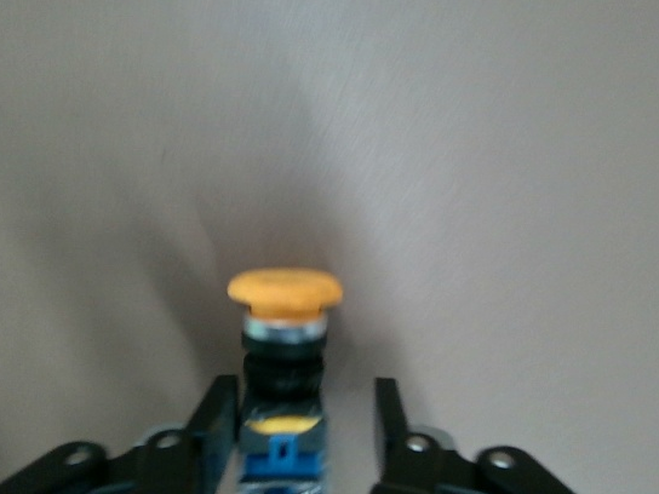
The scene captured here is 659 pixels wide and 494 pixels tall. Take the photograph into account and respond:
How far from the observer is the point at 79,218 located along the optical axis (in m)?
0.170

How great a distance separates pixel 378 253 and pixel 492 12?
98 mm

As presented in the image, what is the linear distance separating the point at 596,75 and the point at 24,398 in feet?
0.808

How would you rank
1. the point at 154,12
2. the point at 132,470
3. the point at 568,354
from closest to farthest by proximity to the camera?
the point at 132,470 → the point at 154,12 → the point at 568,354

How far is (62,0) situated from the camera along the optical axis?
0.161 metres

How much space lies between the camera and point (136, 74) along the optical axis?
165mm

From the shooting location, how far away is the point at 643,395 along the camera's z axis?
188 millimetres

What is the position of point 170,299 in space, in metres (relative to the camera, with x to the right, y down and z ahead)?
(-0.059, 0.019, 0.175)

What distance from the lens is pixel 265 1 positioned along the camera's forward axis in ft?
0.537

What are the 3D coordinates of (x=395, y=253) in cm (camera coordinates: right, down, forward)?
(2.5, 0.2, 17.6)

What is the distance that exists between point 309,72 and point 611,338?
15.6cm

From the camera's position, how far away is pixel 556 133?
0.173 metres

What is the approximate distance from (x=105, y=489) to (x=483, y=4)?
18.9cm

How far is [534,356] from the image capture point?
0.184 meters

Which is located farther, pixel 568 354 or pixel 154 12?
pixel 568 354

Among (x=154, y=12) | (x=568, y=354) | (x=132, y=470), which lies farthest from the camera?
(x=568, y=354)

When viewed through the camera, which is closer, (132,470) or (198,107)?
(132,470)

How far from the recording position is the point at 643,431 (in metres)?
0.189

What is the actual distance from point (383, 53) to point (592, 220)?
10.3 cm

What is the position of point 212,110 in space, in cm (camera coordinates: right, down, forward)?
(-4.2, -4.9, 16.7)

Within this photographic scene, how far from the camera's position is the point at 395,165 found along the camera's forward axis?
17.2cm

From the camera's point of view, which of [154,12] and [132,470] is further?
[154,12]

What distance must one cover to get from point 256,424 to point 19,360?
9.9 centimetres
